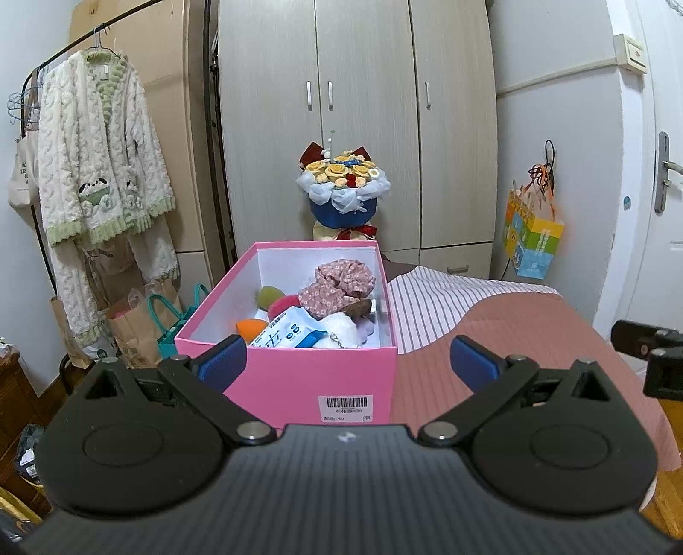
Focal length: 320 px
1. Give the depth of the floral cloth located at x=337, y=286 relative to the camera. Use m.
0.438 m.
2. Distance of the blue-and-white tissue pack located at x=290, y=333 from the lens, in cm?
33.8 cm.
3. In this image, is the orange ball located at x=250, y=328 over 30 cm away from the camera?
Yes.
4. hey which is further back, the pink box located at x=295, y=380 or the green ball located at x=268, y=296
The green ball.
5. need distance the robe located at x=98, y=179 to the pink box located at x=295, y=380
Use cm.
91.1 cm.
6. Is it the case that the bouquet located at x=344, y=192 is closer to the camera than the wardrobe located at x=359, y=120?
Yes.
